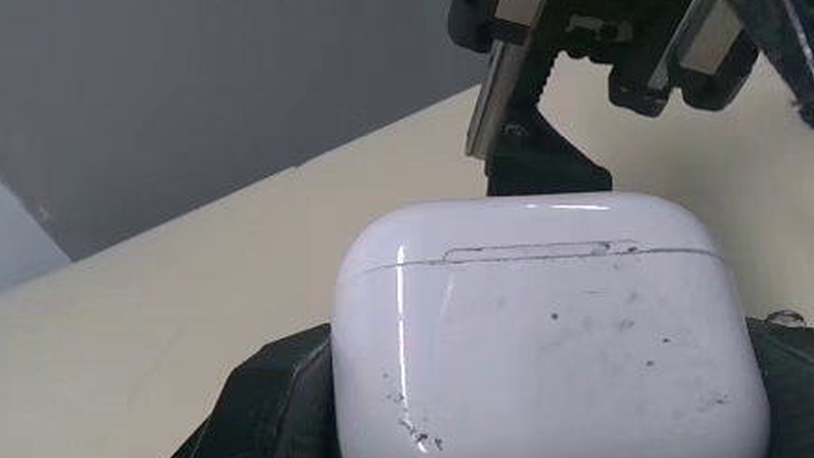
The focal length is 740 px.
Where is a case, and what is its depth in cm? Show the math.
Location: (553, 371)
Edge pixels: (335, 384), (752, 354)
Apparent size = √((752 - 335)² + (384 - 354)²) = 418 px
Physical size ≈ 4.8 cm
Depth = focal length · physical size / apparent size = 740 · 4.8 / 418 = 8.5 cm
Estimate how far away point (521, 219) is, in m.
0.093
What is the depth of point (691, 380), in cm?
8.2
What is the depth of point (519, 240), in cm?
9.0
